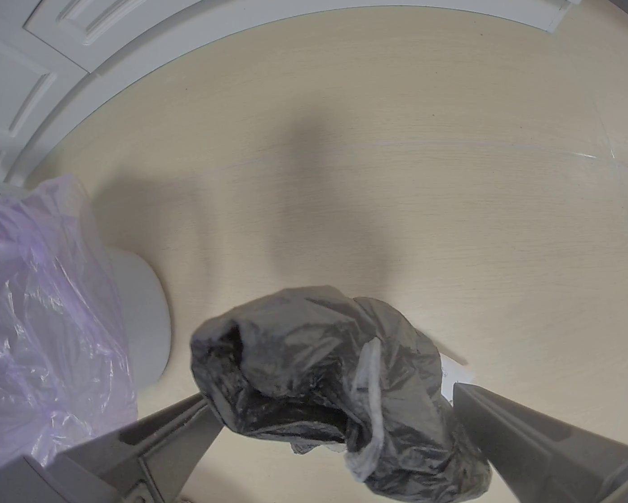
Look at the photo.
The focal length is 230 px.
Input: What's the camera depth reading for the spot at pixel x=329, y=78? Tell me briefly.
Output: Looks like 9.5 inches.
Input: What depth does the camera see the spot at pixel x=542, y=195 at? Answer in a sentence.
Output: The depth is 6.9 inches.
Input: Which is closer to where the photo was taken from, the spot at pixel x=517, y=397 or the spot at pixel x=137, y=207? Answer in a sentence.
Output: I'd say the spot at pixel x=517, y=397.
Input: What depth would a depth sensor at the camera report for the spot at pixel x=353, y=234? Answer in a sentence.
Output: That's 8.4 inches.
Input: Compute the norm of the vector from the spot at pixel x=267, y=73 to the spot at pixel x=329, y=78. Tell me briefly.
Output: Approximately 3.4 inches.
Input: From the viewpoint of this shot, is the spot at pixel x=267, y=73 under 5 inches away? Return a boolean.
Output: false
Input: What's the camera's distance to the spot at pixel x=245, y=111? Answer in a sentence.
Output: The spot at pixel x=245, y=111 sits about 10.3 inches away.
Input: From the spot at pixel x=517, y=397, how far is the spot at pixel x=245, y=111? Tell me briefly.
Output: Around 17.4 inches, point to point.
